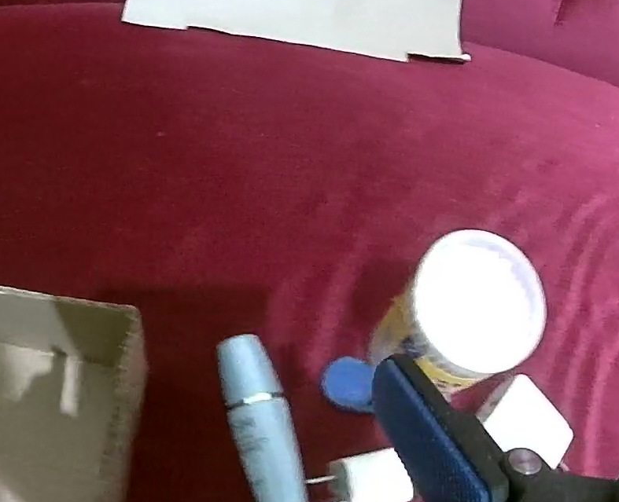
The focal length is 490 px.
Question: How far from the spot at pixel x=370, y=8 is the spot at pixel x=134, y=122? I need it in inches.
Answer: 9.4 inches

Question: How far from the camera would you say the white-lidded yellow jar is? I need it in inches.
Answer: 7.5 inches

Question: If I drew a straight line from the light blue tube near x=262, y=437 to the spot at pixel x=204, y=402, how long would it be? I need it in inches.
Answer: 1.5 inches

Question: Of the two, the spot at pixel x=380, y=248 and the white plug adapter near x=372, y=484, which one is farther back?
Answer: the spot at pixel x=380, y=248

